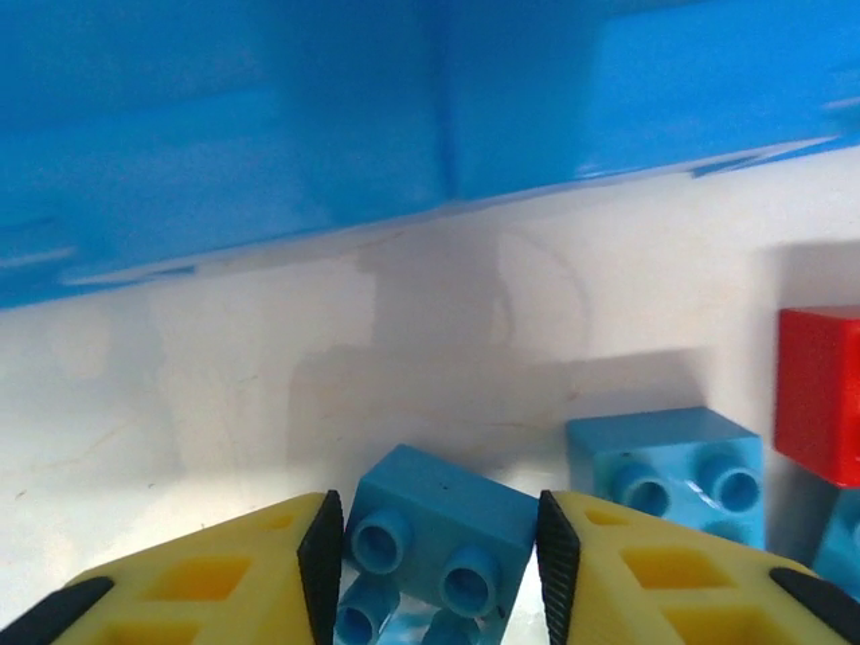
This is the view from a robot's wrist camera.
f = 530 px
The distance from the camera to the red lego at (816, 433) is 10.1 cm.
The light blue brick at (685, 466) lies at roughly 9.6 cm from the camera.
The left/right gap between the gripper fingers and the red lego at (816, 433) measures 7.3 cm to the right.
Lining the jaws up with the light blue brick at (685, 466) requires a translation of 4.5 cm to the right and 0.7 cm up.
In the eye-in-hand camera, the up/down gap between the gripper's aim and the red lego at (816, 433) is 0.9 cm up.
